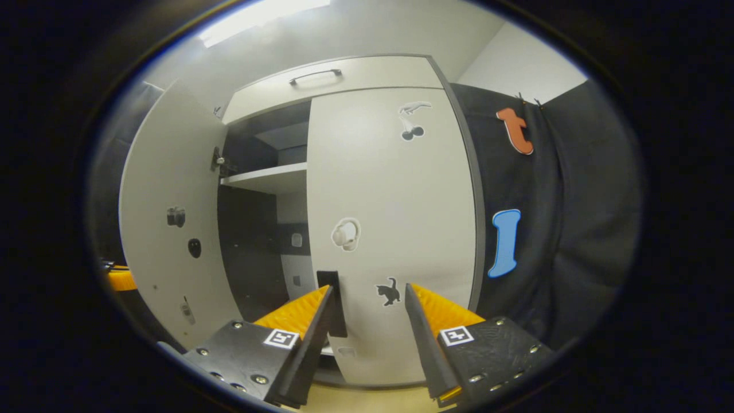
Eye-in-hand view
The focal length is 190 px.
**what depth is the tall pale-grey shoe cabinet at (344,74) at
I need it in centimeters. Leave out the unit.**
27.5

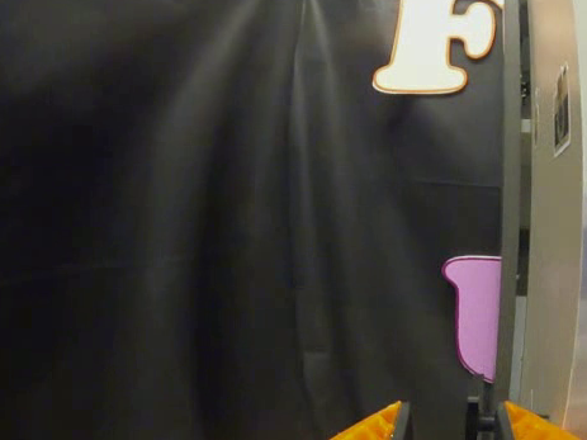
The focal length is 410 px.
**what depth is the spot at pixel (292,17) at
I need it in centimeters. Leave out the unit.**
73.7

